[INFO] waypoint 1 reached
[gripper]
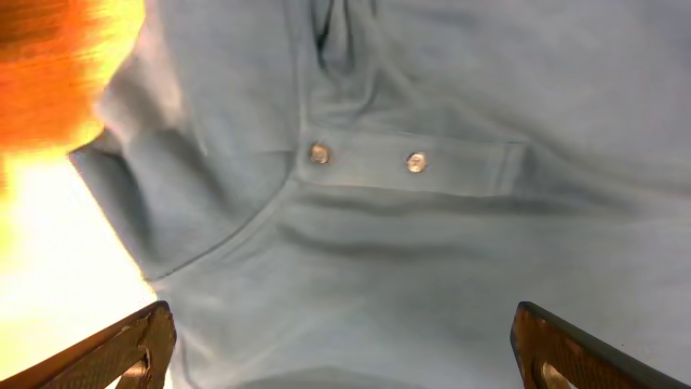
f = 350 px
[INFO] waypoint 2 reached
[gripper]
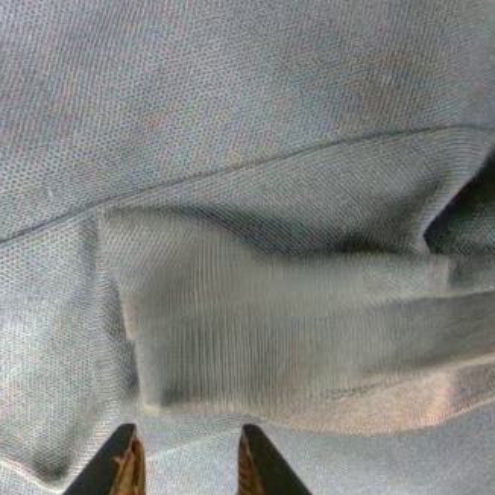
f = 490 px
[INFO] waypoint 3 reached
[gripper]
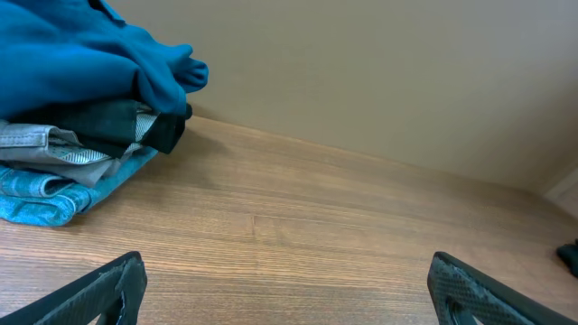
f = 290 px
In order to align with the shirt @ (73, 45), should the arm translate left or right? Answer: left
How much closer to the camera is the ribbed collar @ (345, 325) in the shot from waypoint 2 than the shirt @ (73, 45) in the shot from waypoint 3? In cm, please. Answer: 14.3 centimeters
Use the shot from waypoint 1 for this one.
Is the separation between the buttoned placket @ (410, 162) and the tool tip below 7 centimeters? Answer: no
